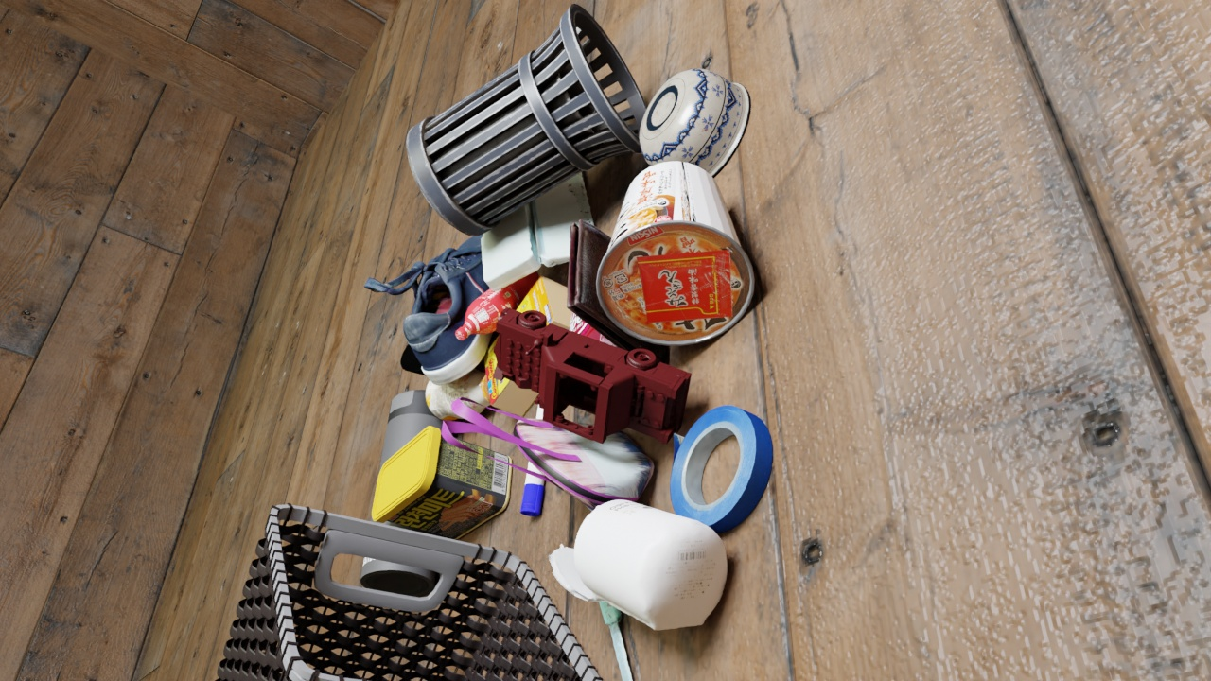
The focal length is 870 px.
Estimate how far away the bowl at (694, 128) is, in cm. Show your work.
Opposite edges: (640, 123), (747, 123)
True size ≈ 10.2 cm
Size in the image = 747 − 640 = 107 px
Depth = focal length × true size ÷ size in the image = 870 × 10.2 ÷ 107 = 82.9 cm
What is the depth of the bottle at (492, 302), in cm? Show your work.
Opposite edges: (456, 337), (536, 272)
True size ≈ 11.9 cm
Size in the image = √((536 − 456)² + (337 − 272)²) = 103 px
Depth = focal length × true size ÷ size in the image = 870 × 11.9 ÷ 103 = 100.5 cm
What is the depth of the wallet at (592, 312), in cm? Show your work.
Opposite edges: (589, 223), (662, 361)
True size ≈ 13.5 cm
Size in the image = √((662 − 589)² + (361 − 223)²) = 156 px
Depth = focal length × true size ÷ size in the image = 870 × 13.5 ÷ 156 = 75.3 cm
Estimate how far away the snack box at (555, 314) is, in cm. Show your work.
Opposite edges: (555, 281), (497, 407)
True size ≈ 15.3 cm
Size in the image = √((555 − 497)² + (407 − 281)²) = 139 px
Depth = focal length × true size ÷ size in the image = 870 × 15.3 ÷ 139 = 95.8 cm
